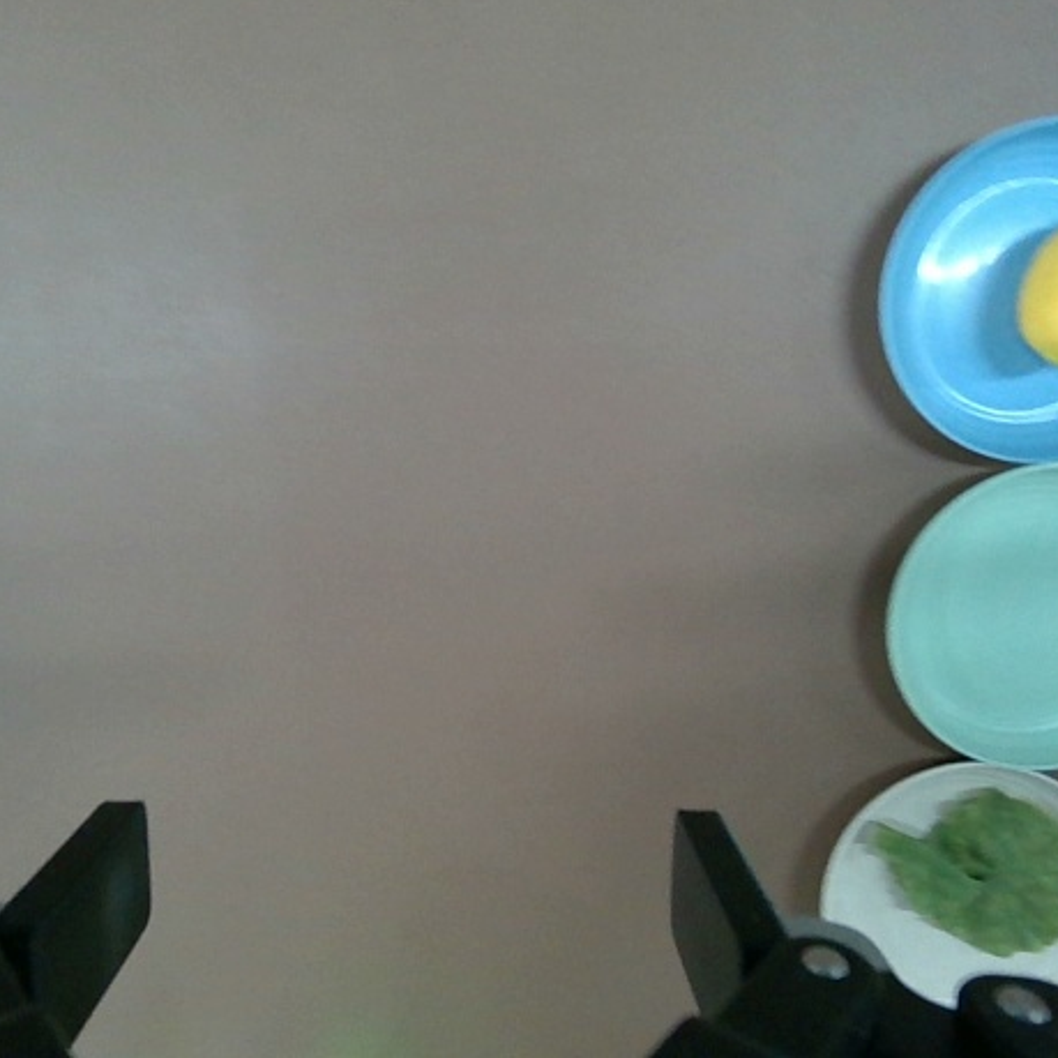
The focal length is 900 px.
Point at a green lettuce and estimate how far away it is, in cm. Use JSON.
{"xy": [996, 874], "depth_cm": 58.2}
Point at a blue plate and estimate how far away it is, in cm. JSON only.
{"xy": [964, 240], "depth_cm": 53.0}
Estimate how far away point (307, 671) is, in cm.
59.3
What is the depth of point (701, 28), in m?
0.523
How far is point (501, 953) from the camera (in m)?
0.621
